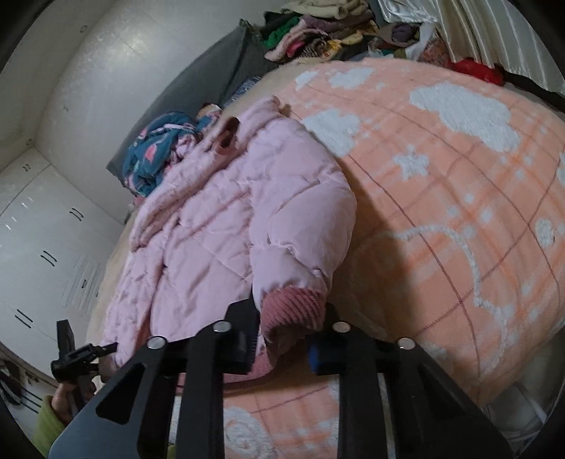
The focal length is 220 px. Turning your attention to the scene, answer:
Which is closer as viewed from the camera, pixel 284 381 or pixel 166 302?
pixel 284 381

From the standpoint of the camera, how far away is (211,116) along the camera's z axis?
4.235 ft

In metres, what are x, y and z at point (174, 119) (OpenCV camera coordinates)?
(-0.785, -0.826, 1.286)

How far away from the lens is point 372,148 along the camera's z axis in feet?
0.639

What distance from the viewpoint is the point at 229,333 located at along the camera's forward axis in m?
0.075

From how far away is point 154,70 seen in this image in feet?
4.729

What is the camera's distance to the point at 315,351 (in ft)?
0.227

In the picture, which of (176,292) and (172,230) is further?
(172,230)

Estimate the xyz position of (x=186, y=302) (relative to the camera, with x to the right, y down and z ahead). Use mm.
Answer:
(-90, 66, 184)

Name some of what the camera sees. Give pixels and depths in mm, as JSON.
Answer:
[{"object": "pink jacket", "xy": [219, 225], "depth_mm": 222}, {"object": "orange blanket", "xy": [441, 219], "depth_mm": 117}, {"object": "blue patterned cloth", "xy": [156, 152], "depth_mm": 1122}, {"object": "ribbed cuff", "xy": [293, 308], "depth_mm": 80}]

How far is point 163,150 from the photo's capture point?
1.111 metres

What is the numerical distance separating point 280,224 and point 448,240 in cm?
10.7

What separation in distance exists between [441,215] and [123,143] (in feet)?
8.731

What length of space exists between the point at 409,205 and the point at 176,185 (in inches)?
16.07

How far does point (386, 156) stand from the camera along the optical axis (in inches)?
7.01

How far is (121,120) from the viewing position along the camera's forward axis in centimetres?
166.2

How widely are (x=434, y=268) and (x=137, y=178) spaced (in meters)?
1.809
